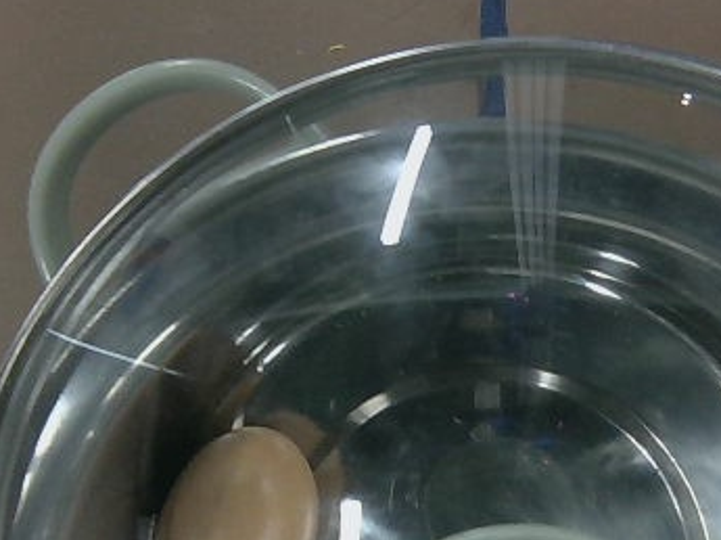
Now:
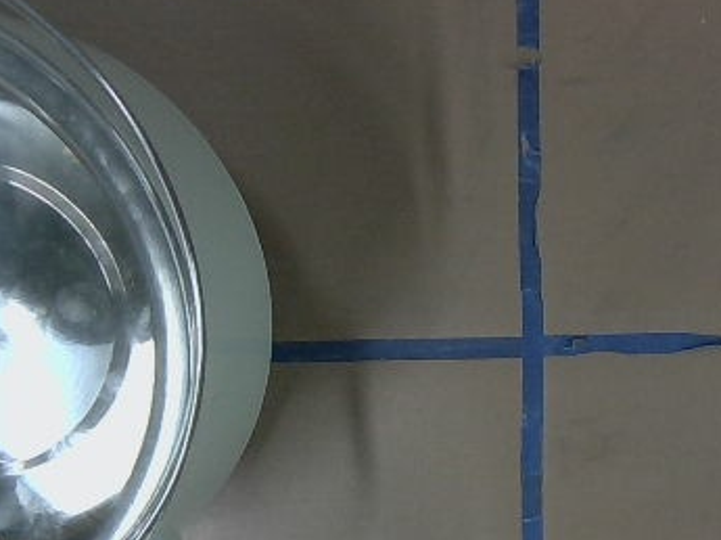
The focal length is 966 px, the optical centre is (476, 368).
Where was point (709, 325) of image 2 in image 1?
out of view
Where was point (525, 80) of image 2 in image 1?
out of view
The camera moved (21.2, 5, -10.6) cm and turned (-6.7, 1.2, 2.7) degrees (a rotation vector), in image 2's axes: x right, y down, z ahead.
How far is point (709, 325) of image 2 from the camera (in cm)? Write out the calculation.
Same point in image 1: out of view, so can't triangulate
Depth by eye ≈ 45.1 cm
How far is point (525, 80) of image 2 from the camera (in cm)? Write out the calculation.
Same point in image 1: out of view, so can't triangulate
Depth by eye ≈ 43.2 cm
